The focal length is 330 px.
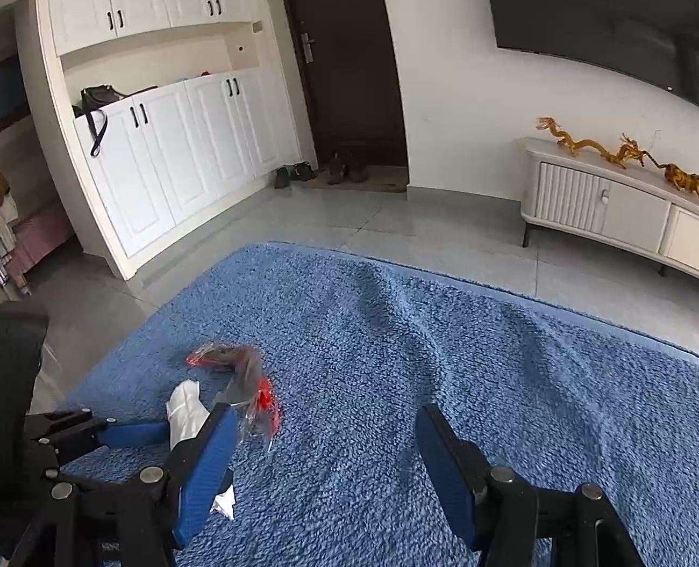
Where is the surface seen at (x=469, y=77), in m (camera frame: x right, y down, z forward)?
(0.531, -0.915, 1.171)

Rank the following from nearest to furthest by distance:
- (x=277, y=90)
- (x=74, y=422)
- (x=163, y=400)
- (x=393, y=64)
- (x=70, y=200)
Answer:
(x=74, y=422) → (x=163, y=400) → (x=70, y=200) → (x=393, y=64) → (x=277, y=90)

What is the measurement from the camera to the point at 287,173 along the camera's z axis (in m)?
2.306

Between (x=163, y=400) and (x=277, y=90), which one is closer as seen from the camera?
(x=163, y=400)

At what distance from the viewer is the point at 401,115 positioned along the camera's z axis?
197.8 cm

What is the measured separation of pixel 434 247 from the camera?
1.293 metres

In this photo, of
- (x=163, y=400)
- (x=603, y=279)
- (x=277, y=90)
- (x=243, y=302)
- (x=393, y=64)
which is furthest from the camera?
(x=277, y=90)

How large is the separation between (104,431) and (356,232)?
54.74 inches

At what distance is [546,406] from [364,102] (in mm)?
2310

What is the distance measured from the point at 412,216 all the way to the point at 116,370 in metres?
1.455

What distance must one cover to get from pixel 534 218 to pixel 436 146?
0.598 meters

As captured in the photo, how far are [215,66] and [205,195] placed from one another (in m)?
1.068

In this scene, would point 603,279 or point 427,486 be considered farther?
point 603,279

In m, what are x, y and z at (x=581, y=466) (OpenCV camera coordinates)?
(0.146, 0.105, 0.142)

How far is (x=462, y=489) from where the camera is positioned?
6.5 cm

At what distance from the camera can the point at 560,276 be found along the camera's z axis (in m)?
1.052

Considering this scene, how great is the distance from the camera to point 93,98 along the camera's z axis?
1.118 meters

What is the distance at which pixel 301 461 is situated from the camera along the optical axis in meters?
0.178

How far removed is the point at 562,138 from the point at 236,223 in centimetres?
172.3

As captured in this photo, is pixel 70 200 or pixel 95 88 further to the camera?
pixel 70 200

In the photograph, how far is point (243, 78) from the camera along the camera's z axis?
6.141 ft

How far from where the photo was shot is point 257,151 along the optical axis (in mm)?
2152

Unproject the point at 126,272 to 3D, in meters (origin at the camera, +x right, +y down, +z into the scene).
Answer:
(-1.192, -0.094, 1.493)
